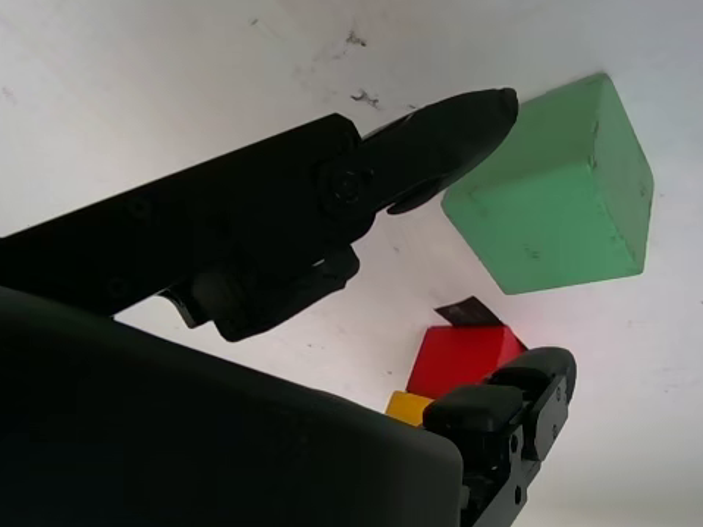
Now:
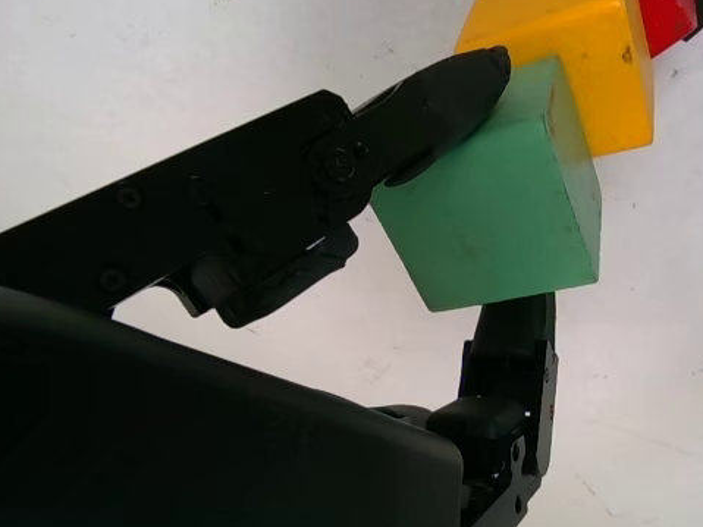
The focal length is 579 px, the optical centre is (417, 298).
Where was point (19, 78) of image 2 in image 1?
out of view
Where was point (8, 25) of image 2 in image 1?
out of view
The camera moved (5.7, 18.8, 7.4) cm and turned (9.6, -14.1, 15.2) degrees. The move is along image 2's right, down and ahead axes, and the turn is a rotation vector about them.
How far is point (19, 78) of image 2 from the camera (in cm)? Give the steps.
Match in image 1: out of view, so can't triangulate
Depth by eye ≈ 34.7 cm
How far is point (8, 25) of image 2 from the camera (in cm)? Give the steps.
Match in image 1: out of view, so can't triangulate
Depth by eye ≈ 32.0 cm
